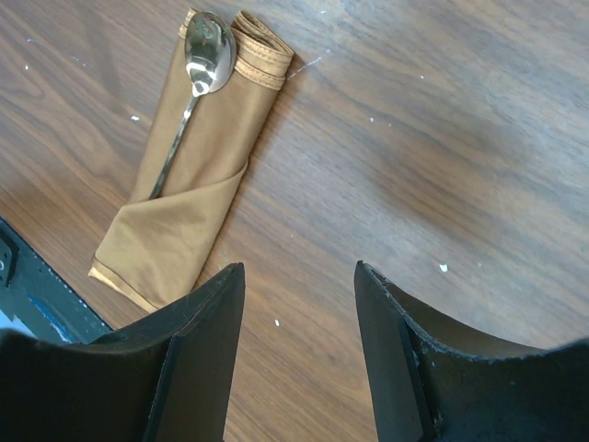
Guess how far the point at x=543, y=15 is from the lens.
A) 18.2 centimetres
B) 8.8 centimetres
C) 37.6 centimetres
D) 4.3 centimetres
A)
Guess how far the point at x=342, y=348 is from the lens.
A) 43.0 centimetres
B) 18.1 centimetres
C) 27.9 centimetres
C)
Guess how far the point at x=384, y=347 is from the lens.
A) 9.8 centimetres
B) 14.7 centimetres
A)
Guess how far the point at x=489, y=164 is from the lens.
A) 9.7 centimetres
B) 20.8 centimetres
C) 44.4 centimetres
B)
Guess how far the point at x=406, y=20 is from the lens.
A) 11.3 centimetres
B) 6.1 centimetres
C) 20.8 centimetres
C)
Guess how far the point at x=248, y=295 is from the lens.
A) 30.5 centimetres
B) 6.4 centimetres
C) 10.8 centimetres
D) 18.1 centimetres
A)
